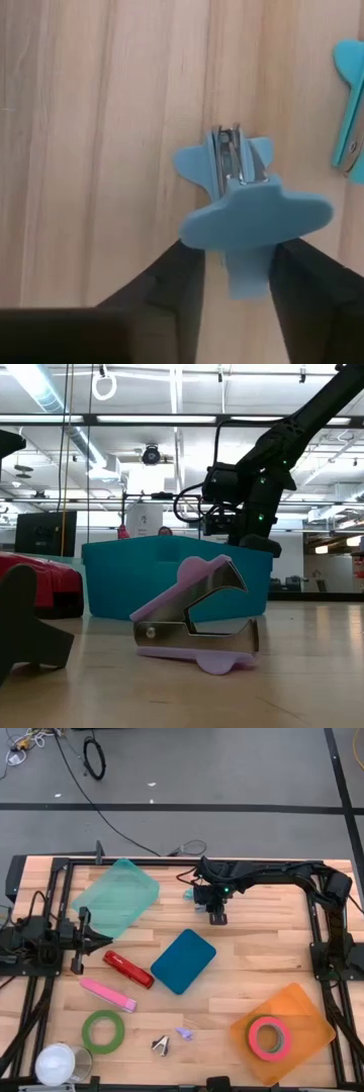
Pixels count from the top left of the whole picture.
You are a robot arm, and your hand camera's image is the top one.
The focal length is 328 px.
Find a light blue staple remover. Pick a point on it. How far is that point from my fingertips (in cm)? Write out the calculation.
Where the fingertips would meet: at (239, 239), depth ~ 10.9 cm
Light blue staple remover: at (239, 206), depth ~ 7.5 cm
Ahead = object depth - fingertip depth = 7.5 - 10.9 = -3.4 cm
Right of the fingertips ~ -0.3 cm
Down from the fingertips ~ -1.3 cm
Distance = sqrt(ahead**2 + right**2 + down**2) = sqrt((-3.4)**2 + (-0.3)**2 + (-1.3)**2) = 3.7 cm
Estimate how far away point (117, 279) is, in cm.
11.9
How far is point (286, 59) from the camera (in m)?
0.120
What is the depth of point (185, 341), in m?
0.065
